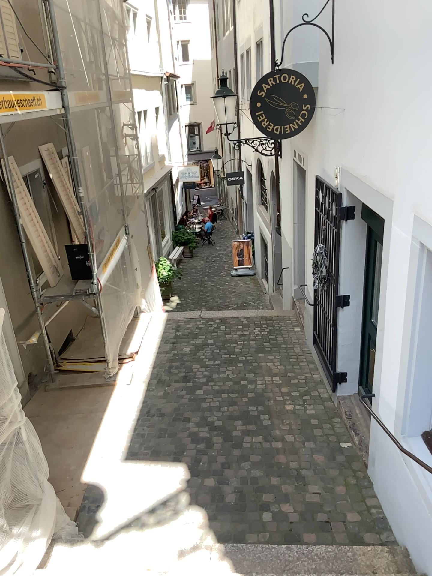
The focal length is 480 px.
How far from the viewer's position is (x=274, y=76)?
4301mm

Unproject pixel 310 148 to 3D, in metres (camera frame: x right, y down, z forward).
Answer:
(0.98, -1.44, 5.00)

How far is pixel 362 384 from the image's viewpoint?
4.77 metres

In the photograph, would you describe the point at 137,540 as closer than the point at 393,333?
No

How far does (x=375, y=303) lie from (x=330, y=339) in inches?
28.3

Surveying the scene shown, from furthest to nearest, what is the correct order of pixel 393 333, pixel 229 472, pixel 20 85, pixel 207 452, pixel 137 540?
pixel 207 452, pixel 229 472, pixel 20 85, pixel 137 540, pixel 393 333

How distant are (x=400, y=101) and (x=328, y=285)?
2461 millimetres

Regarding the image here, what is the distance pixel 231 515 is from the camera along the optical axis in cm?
348

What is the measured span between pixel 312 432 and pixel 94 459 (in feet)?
6.69

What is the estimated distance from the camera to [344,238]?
14.6 ft

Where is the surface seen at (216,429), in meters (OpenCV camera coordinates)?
(-0.01, 1.40, 4.67)

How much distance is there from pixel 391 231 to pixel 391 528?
203cm

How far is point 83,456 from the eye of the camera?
429cm

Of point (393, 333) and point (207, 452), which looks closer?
point (393, 333)

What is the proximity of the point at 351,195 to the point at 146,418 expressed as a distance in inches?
118

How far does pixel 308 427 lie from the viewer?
4629 mm

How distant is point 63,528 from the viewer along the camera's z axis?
131 inches

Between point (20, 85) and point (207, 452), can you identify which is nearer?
point (20, 85)

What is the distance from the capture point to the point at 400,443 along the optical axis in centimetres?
300

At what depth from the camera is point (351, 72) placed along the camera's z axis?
3.51 m

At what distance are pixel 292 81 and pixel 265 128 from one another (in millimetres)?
465

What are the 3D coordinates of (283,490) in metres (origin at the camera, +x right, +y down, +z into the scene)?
(0.52, 1.60, 3.75)

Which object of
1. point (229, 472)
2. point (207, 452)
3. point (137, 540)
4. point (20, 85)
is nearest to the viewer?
point (137, 540)
